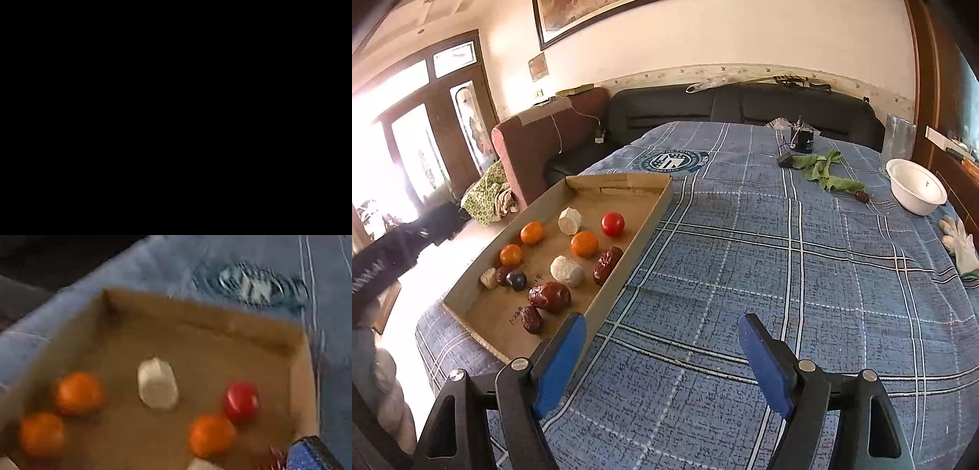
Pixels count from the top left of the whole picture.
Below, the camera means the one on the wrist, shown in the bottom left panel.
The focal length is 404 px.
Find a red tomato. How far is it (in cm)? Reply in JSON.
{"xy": [242, 401], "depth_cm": 28.4}
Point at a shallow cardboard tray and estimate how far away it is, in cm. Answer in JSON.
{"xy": [302, 396], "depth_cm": 29.0}
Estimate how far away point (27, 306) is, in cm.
130.2
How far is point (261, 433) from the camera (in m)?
0.28
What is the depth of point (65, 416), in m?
0.29
